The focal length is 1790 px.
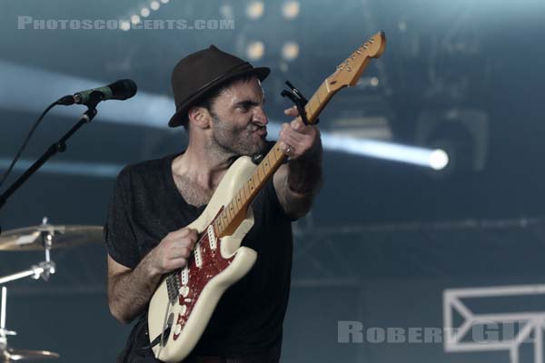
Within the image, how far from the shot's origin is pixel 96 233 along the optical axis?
355 inches

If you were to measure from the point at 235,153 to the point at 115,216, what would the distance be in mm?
367

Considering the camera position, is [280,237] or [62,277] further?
[62,277]

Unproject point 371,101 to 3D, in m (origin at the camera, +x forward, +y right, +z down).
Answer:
(11.25, 0.62, -0.50)

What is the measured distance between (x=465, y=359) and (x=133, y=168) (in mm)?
6024

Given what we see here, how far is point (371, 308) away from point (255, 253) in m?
7.23

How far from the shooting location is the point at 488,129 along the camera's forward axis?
11.0 m

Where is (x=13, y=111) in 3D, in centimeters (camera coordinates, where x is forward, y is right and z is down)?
(1244, -180, -49)

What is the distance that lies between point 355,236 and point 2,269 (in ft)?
9.11

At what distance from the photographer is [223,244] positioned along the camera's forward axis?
419cm

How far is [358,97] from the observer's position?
37.1ft

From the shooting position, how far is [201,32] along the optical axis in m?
11.6

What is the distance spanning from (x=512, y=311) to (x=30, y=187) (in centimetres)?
377

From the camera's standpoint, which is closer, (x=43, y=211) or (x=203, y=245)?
(x=203, y=245)

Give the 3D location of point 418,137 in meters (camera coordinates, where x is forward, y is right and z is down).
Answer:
(11.15, 0.91, -0.27)

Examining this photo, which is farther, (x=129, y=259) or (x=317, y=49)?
(x=317, y=49)

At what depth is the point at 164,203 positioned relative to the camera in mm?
4676

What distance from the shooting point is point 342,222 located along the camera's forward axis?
1154 cm

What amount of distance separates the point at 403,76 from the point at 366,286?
1347mm

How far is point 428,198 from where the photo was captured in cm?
1105

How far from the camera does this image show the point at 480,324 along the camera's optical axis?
416 inches
